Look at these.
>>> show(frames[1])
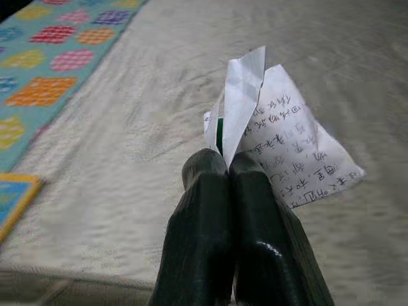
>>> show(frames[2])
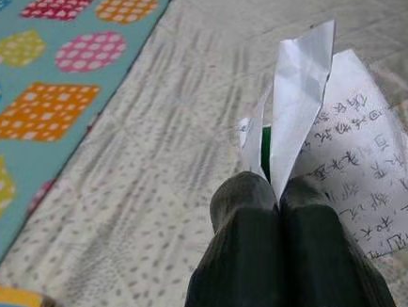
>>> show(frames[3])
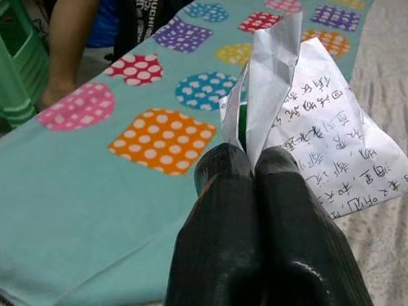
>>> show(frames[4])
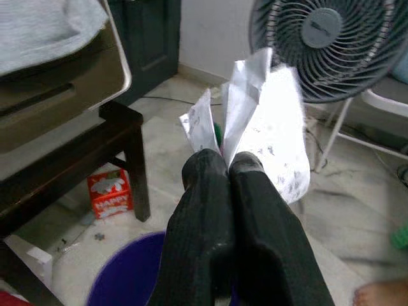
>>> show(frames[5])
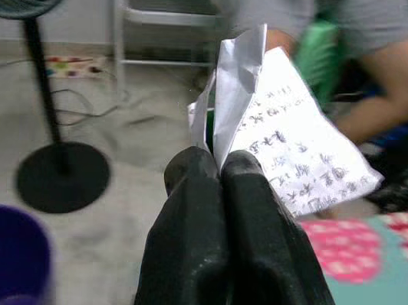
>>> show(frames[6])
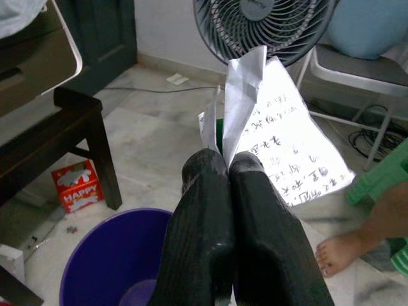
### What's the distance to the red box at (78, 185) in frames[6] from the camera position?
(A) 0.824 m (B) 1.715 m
A

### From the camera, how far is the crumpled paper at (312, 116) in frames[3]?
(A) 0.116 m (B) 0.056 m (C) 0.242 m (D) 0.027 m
A

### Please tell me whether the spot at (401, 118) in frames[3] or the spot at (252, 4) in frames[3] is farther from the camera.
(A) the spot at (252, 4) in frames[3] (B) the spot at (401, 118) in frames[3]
A

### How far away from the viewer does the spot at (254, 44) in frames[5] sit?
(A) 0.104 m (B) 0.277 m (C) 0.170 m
A

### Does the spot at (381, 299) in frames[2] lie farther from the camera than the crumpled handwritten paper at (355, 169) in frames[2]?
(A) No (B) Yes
A

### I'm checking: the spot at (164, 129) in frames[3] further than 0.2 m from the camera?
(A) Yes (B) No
A

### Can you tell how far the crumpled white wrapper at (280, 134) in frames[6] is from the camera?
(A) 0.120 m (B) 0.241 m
A

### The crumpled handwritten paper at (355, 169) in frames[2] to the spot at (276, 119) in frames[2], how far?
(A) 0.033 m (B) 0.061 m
A

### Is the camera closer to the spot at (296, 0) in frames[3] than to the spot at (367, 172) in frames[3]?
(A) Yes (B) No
B

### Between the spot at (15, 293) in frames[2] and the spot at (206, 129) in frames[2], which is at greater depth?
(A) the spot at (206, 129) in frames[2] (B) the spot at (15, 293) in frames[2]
A

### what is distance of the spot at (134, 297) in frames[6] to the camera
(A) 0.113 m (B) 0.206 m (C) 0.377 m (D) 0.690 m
D

